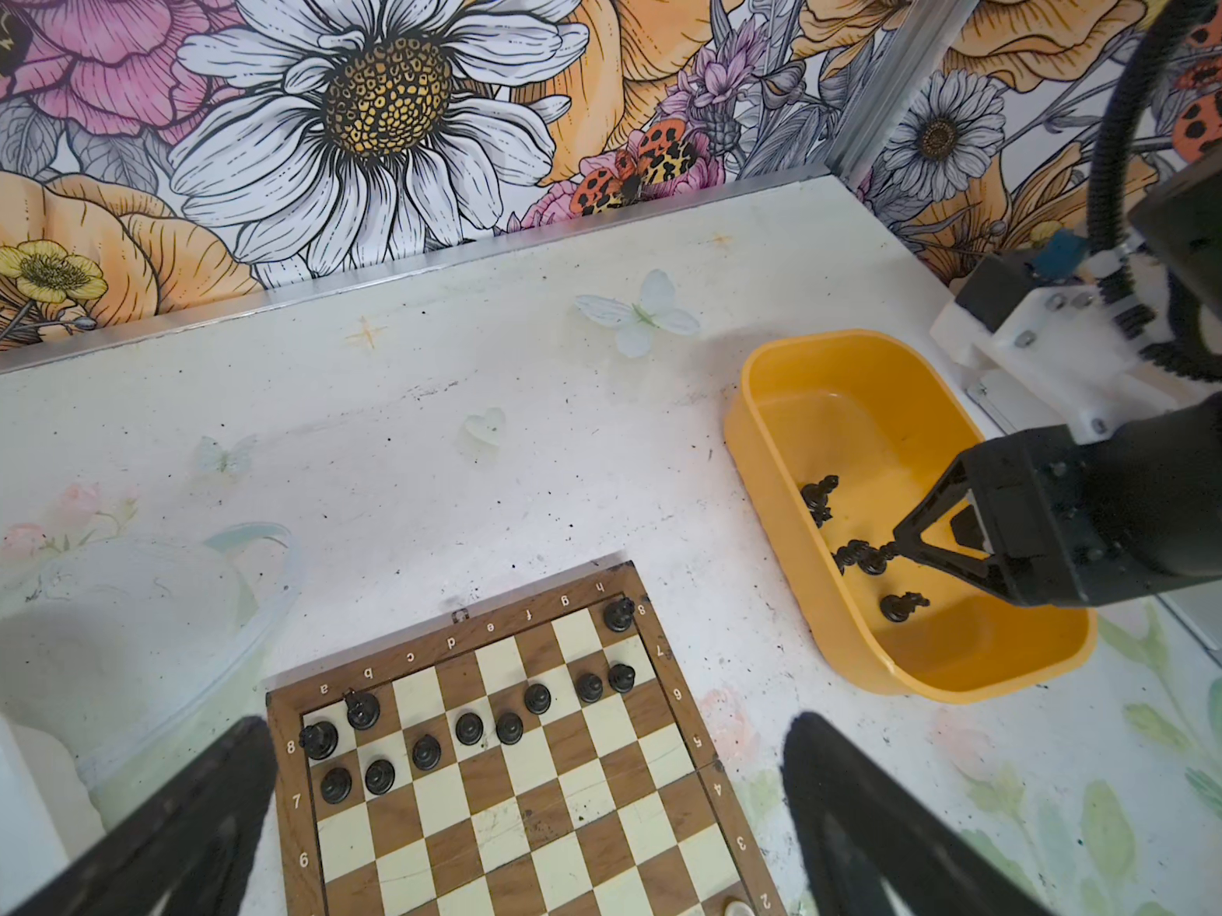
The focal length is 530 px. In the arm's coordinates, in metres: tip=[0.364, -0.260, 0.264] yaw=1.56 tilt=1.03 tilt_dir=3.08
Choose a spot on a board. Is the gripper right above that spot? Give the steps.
Board: at (584, 827)
Going straight down, the gripper lands at: (493, 790)
Offset right in the image ≈ 0.050 m
Offset up in the image ≈ -0.016 m
Image right, in the arm's axes = (cos(yaw), sin(yaw)) = (cos(1.56), sin(1.56)) = (0.011, 1.000)
Image up, in the arm's axes = (-sin(yaw), cos(yaw)) = (-1.000, 0.011)
Move = offset right * image right + offset up * image up = 0.050 * (0.011, 1.000) + (-0.016) * (-1.000, 0.011) = (0.017, 0.050) m
Goal = tip + move = (0.364, -0.260) + (0.017, 0.050) = (0.381, -0.210) m
Distance to move = sqrt(0.017^2 + 0.050^2) = 0.053 m
Lined up (within 0.02 m)? 0.053 >= 0.02, so no
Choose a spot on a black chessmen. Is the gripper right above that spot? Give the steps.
Black chessmen: at (335, 788)
Going straight down, the gripper lands at: (493, 790)
Offset right in the image ≈ -0.084 m
Offset up in the image ≈ 0.002 m
Image right, in the arm's axes = (cos(yaw), sin(yaw)) = (cos(1.56), sin(1.56)) = (0.011, 1.000)
Image up, in the arm's axes = (-sin(yaw), cos(yaw)) = (-1.000, 0.011)
Move = offset right * image right + offset up * image up = -0.084 * (0.011, 1.000) + 0.002 * (-1.000, 0.011) = (-0.003, -0.084) m
Goal = tip + move = (0.364, -0.260) + (-0.003, -0.084) = (0.361, -0.344) m
Distance to move = sqrt((-0.003)^2 + (-0.084)^2) = 0.084 m
Lined up (within 0.02 m)? 0.084 >= 0.02, so no
